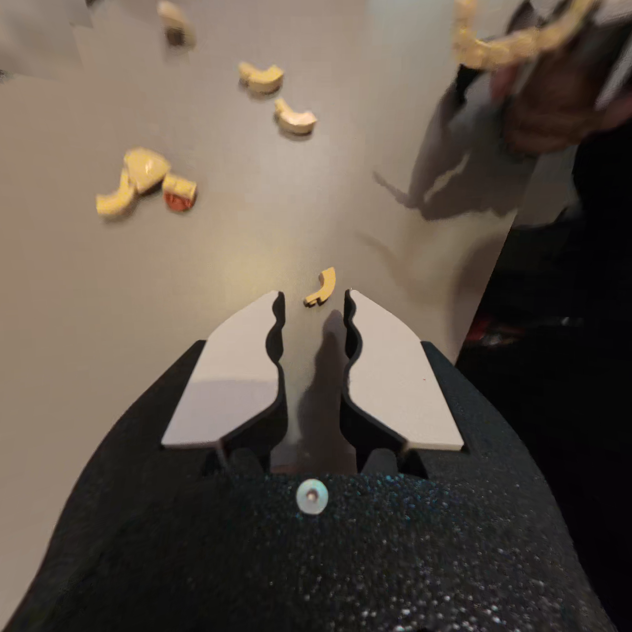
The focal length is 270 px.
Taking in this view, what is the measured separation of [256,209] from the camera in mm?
162

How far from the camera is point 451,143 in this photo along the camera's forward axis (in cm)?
20.4

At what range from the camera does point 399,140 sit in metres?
0.193

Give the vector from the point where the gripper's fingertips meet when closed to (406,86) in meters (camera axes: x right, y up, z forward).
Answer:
(0.069, 0.162, 0.057)

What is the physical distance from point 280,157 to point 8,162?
0.139m

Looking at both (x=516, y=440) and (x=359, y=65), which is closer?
(x=516, y=440)

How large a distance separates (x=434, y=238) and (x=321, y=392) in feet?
0.438

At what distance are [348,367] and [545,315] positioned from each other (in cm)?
21.5

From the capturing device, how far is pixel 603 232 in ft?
0.716

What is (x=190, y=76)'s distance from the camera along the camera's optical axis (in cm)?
16.1

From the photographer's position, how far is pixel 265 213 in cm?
16.3

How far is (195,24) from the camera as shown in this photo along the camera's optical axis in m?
0.165

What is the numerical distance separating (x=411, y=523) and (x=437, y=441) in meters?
0.022

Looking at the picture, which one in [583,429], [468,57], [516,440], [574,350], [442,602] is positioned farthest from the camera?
[574,350]

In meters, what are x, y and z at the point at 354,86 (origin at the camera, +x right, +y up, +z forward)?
(0.027, 0.163, 0.189)

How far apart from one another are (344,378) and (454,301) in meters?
0.144

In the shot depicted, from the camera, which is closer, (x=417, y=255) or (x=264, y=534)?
(x=264, y=534)

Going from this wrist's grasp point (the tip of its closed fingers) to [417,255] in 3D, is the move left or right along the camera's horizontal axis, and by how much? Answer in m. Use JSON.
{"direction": "right", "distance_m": 0.072}

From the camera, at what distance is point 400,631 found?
0.036m

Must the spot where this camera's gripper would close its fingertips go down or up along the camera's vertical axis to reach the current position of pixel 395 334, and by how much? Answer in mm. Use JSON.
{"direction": "down", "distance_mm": 18}

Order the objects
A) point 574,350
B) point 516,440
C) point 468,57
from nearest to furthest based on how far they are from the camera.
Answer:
point 516,440 → point 468,57 → point 574,350

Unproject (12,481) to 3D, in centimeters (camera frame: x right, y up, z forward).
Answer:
(-13.9, -7.6, 12.1)

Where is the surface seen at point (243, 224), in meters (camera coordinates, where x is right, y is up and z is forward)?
(-0.043, 0.055, 0.159)

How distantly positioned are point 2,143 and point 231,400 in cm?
18.6

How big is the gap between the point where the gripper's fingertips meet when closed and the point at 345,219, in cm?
6.5

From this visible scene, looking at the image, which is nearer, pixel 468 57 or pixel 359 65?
pixel 468 57

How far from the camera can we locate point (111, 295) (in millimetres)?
139
